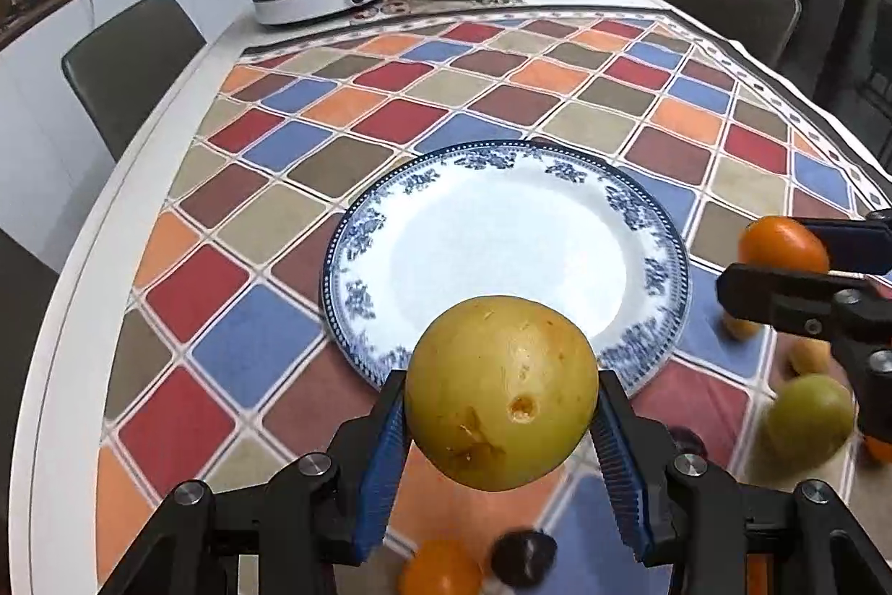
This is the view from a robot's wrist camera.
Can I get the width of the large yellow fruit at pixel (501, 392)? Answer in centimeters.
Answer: about 4.3 cm
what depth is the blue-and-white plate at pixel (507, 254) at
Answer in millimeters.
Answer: about 272 mm
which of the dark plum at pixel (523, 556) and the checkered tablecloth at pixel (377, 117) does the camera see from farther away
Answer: the checkered tablecloth
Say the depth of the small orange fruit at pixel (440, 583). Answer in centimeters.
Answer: about 13.4 cm
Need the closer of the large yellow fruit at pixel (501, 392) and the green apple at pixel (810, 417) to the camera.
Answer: the large yellow fruit
